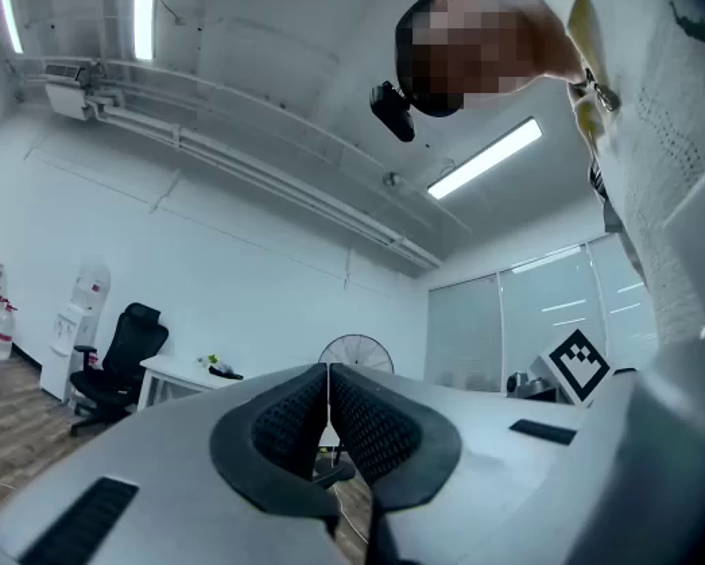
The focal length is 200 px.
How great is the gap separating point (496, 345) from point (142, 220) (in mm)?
4590

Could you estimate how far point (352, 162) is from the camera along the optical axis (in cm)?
280.6

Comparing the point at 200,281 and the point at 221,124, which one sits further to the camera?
the point at 221,124

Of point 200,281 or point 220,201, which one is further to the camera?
point 220,201

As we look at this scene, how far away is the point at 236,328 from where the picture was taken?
6.516ft

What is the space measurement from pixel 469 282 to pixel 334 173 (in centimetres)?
272.8

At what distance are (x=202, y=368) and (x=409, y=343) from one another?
299.7 cm

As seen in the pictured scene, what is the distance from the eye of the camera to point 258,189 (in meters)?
2.544

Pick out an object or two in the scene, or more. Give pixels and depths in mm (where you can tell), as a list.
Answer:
- water dispenser (80, 316)
- white desk (198, 379): 1305 mm
- standing fan (356, 356): 2275 mm

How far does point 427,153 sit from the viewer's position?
2.675 m

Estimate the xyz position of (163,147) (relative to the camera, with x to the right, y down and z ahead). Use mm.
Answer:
(-2584, -1855, 1787)

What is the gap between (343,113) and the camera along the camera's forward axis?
228.3 cm

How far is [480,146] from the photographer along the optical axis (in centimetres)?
238.9

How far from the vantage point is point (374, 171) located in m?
2.970

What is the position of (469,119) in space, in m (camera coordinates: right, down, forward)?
(1.613, -2.082, 2.074)

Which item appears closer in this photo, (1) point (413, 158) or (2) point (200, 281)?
(2) point (200, 281)

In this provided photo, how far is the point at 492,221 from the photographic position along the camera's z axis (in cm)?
297.9

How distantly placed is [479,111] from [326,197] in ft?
7.598
